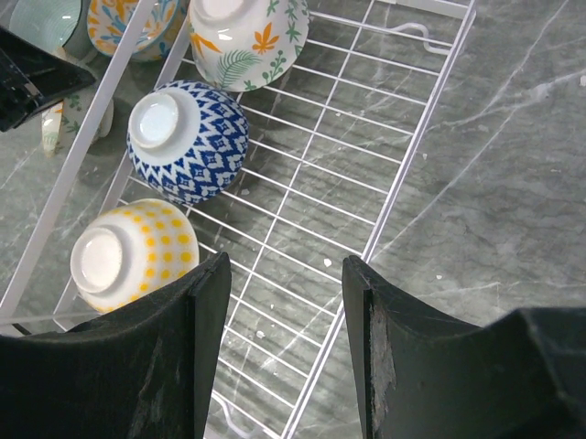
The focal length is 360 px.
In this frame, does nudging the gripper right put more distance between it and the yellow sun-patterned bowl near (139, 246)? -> Yep.
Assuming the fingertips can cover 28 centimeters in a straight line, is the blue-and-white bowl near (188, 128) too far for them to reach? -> Nope.
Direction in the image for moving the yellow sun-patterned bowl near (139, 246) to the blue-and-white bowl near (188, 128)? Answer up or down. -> Up.
